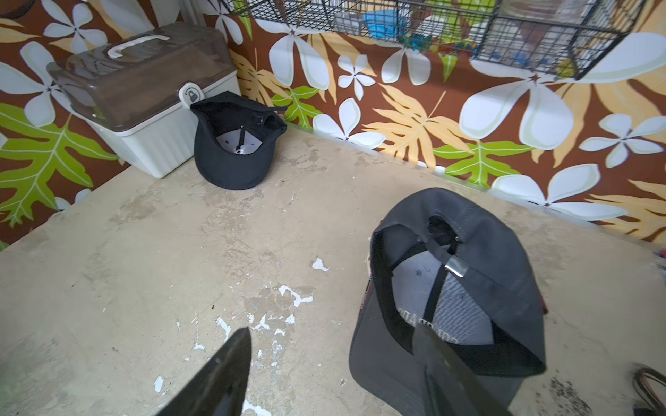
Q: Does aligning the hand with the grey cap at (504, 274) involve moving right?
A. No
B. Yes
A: B
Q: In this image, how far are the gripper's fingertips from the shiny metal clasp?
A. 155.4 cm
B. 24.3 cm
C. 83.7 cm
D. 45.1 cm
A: B
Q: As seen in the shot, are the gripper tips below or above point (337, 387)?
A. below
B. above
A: B
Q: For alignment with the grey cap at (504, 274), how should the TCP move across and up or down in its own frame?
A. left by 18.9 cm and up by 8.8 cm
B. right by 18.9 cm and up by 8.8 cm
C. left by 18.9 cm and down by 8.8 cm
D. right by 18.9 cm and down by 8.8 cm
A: D
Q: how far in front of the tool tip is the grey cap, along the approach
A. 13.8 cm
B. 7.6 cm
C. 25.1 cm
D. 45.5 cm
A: A
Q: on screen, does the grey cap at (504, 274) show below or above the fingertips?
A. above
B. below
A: A
